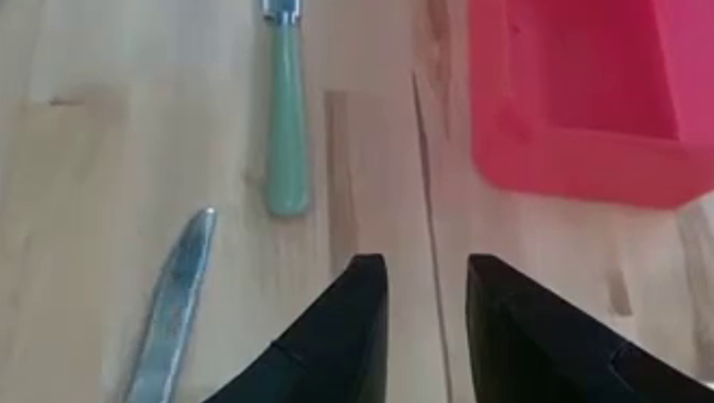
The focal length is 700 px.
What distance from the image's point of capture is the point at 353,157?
31.8 cm

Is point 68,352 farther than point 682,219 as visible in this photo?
No

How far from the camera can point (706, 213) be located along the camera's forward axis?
0.33 meters

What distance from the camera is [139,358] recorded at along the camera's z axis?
26.8 cm

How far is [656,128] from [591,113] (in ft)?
0.11

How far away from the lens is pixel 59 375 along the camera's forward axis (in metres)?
0.26

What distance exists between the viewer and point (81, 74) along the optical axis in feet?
1.04

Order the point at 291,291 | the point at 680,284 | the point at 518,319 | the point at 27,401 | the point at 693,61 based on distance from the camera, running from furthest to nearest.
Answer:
the point at 693,61, the point at 680,284, the point at 291,291, the point at 27,401, the point at 518,319

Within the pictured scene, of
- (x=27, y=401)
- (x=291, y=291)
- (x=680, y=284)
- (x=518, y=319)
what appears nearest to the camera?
(x=518, y=319)

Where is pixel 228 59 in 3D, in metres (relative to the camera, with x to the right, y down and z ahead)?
(-0.060, -0.067, 0.330)

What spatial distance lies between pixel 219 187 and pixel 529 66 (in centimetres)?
16.8

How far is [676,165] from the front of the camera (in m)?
0.29

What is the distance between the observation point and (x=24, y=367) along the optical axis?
0.26 meters

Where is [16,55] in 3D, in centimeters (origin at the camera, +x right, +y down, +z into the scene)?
(-15.2, -6.6, 31.5)

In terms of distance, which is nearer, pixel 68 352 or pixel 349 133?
pixel 68 352

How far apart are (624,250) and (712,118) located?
0.08 metres

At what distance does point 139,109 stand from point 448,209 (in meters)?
0.14

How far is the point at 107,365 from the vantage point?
26.5cm

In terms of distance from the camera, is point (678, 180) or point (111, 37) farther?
point (111, 37)

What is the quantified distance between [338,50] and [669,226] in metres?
0.18

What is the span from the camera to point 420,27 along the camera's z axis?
356 mm

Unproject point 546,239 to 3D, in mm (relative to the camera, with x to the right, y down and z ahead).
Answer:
(85, 17, 314)

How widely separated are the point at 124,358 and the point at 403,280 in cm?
11.3
